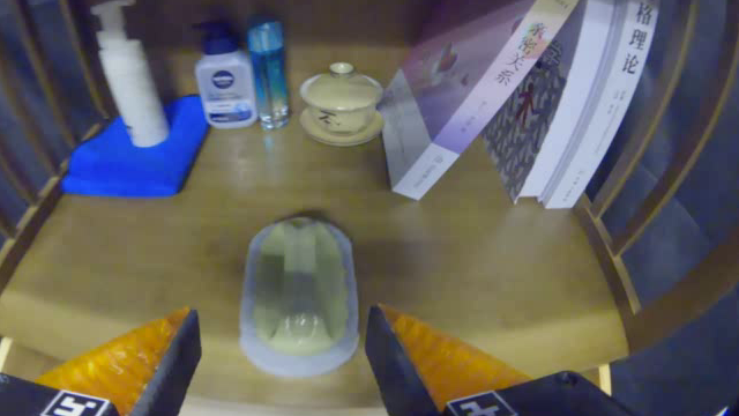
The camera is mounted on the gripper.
dist the wooden countertop at column 484, row 267 to the lidded tea cup at column 340, row 101? Round it. Use a full sentence.

Going straight from the wooden countertop at column 484, row 267 to the lidded tea cup at column 340, row 101 covers 21 cm.

What is the Euclidean distance between the white pump bottle at column 128, row 76 and the folded blue cloth at column 137, row 162? Round it. Use a full sentence.

In the real scene, the white pump bottle at column 128, row 76 and the folded blue cloth at column 137, row 162 are separated by 10 cm, point to point.

What's the camera depth reading for the white pump bottle at column 128, row 76? Round it. Use a full sentence.

The camera sees the white pump bottle at column 128, row 76 at a depth of 28 cm.

Compute the depth of the small pump bottle at column 225, row 81 in camera coordinates. Round it. Use a full sentence.

From where the picture was taken, the small pump bottle at column 225, row 81 is about 34 cm away.

Camera distance of pixel column 40, row 50? Round it. Use a full sentence.

Seen from the camera, pixel column 40, row 50 lies at a depth of 22 cm.

If you measured straight from the small pump bottle at column 225, row 81 to pixel column 282, row 163 with a ruler, what would you get? Round it. Use a full sentence.

Between the small pump bottle at column 225, row 81 and pixel column 282, row 163, the distance is 11 cm.

